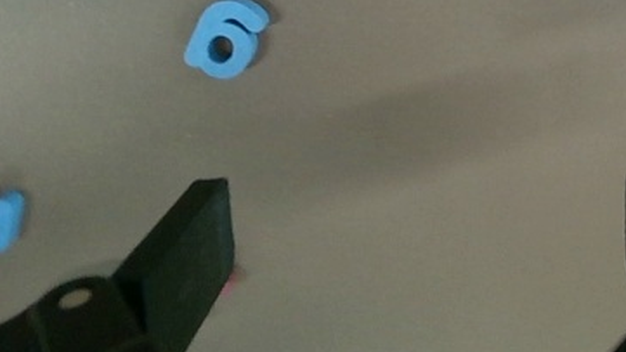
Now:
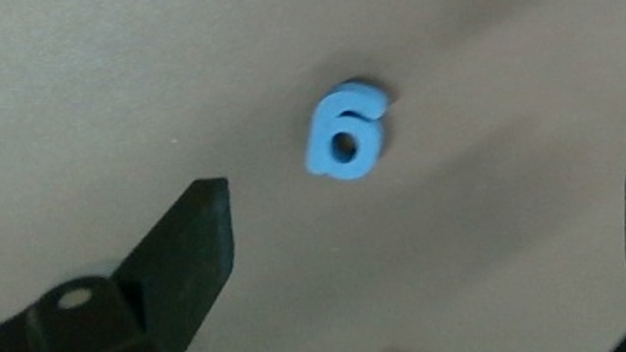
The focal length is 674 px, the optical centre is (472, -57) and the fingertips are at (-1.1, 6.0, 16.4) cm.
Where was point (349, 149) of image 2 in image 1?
[225, 52]
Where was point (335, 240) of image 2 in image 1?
[192, 127]
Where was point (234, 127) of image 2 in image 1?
[129, 7]
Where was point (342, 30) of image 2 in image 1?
out of view
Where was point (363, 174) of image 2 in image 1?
[233, 76]
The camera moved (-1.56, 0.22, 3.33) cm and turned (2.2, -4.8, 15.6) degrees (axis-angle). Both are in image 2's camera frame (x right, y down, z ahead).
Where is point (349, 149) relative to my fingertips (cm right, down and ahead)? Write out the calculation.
Match in image 1: (225, 52)
Lens distortion: small
Without the rotation = (225, 52) rotated by (-2.2, 4.8, -15.6) degrees = (326, 129)
Shift in x = 326 - 349 = -23 px
Pixels from centre = 326 - 472 = -146 px
Depth = (focal length · move right - pixels from centre · move ahead) / shift = (674 · (-1.56) - (-146) · 3.33) / (-23) = (-1051.44 - (-486.18)) / (-23) = -565.26 / (-23) = 24.6 cm
Right of the camera = (x - centre x) · depth / focal length = (349 - 472) · 24.6 / 674 = -4.5 cm
Down from the camera = (y - centre y) · depth / focal length = (149 - (-57)) · 24.6 / 674 = 7.5 cm
From the fingertips = (right, down, depth) - fingertips = (-4.5, 7.5, 24.6) - (-1.1, 6.0, 16.4) = (-3.4, 1.5, 8.2) cm
Between the fingers? no
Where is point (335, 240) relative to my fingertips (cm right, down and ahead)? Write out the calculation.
Match in image 1: (192, 127)
Lens distortion: small
Without the rotation = (192, 127) rotated by (-2.2, 4.8, -15.6) degrees = (314, 210)
Shift in y = 210 - 240 = -30 px
Pixels from centre = 210 - (-57) = 267 px
Depth = (focal length · move down - pixels from centre · move ahead) / shift = (674 · 0.22 - 267 · 3.33) / (-30) = (148.28 - 889.11) / (-30) = -740.83 / (-30) = 24.7 cm
Right of the camera = (x - centre x) · depth / focal length = (335 - 472) · 24.7 / 674 = -5.0 cm
Down from the camera = (y - centre y) · depth / focal length = (240 - (-57)) · 24.7 / 674 = 10.9 cm
From the fingertips = (right, down, depth) - fingertips = (-5.0, 10.9, 24.7) - (-1.1, 6.0, 16.4) = (-3.9, 4.9, 8.3) cm
Between the fingers? no
